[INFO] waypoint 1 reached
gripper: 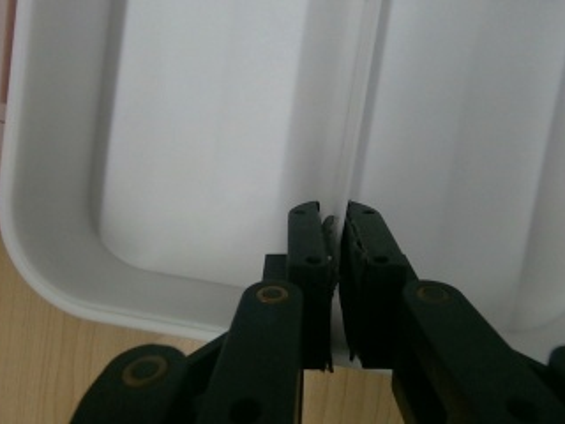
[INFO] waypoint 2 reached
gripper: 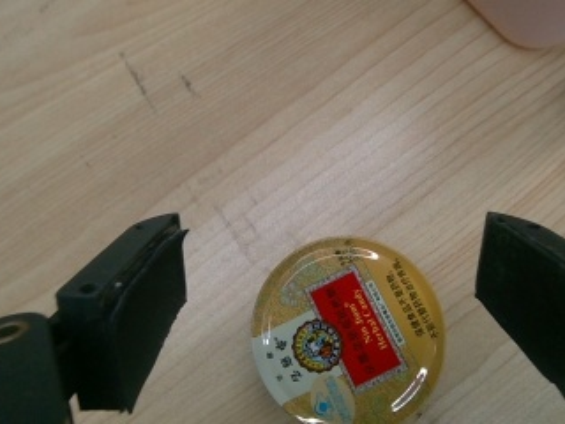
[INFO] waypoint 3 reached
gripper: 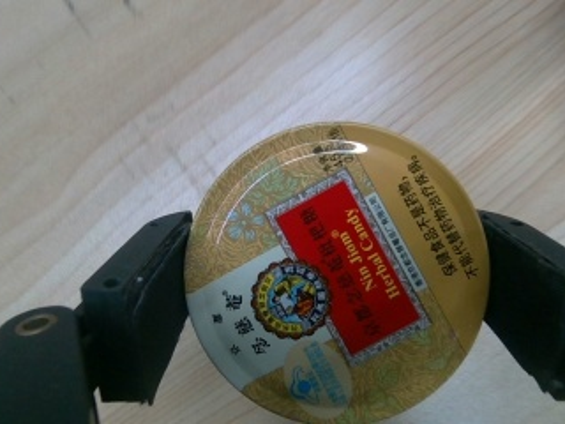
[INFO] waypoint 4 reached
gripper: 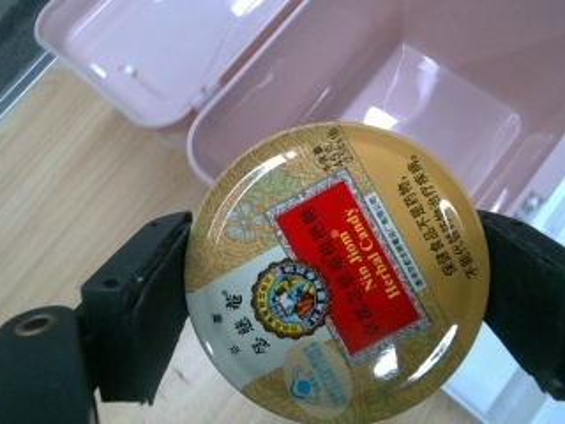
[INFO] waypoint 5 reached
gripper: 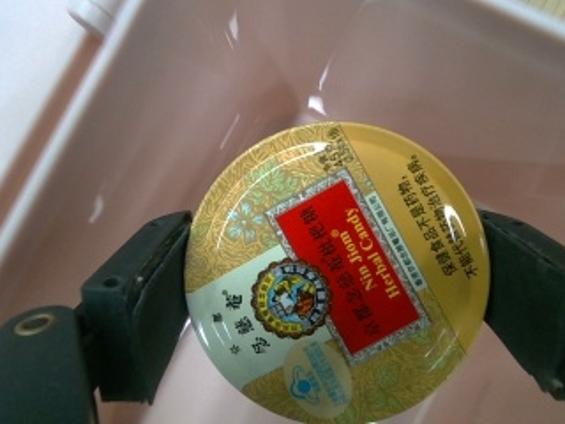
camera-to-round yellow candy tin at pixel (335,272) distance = 8.3 cm
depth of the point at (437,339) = 8.2 cm
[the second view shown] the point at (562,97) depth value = 17.1 cm
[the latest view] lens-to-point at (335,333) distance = 8.3 cm
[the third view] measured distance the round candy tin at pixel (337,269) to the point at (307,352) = 1.9 cm
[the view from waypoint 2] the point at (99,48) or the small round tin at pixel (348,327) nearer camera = the small round tin at pixel (348,327)
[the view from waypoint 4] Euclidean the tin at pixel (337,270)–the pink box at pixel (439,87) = 29.5 cm
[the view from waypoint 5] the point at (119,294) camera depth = 6.5 cm
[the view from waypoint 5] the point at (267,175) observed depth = 8.5 cm
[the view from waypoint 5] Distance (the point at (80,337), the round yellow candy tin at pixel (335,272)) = 4.9 cm
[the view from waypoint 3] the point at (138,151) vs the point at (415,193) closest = the point at (415,193)
